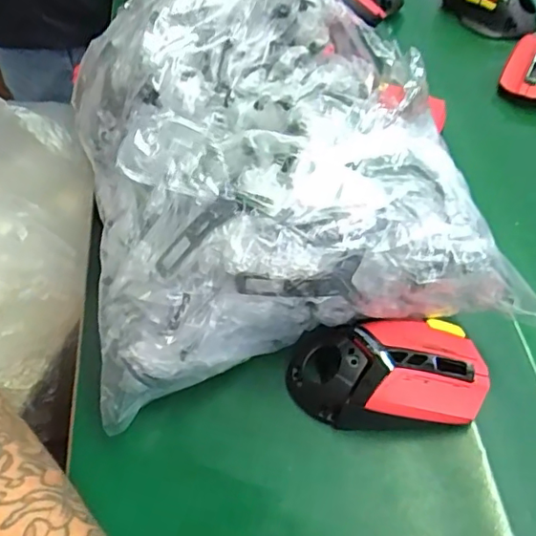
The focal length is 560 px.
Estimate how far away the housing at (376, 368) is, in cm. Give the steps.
Opposite edges: (285, 377), (489, 373)
Real span ≈ 12.6 cm
Span in pixels = sqrt((489 - 285)^2 + (377 - 373)^2) = 204 px
Distance = focal length * real span / span in pixels = 560 * 12.6 / 204 = 34.6 cm
